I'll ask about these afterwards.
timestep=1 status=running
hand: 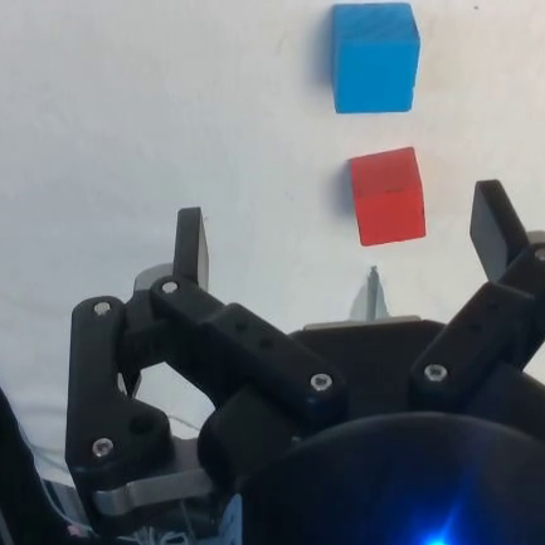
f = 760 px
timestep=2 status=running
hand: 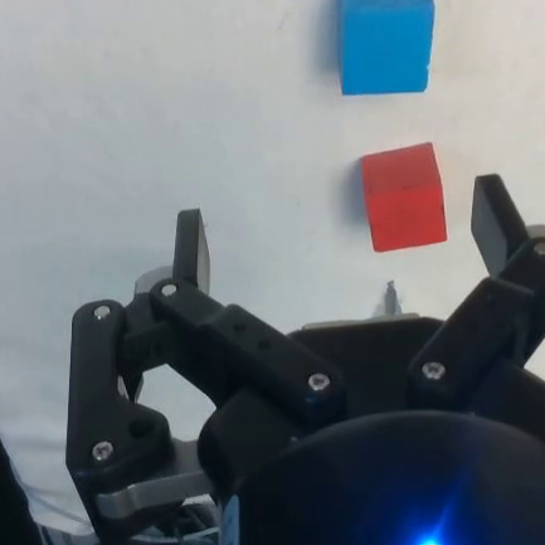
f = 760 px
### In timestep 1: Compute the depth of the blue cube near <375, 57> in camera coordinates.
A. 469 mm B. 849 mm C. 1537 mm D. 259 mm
A.

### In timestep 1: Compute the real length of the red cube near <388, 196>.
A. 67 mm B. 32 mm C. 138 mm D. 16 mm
A.

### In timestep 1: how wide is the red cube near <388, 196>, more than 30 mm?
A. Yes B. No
A.

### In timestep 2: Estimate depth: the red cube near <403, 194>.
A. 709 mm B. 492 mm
B.

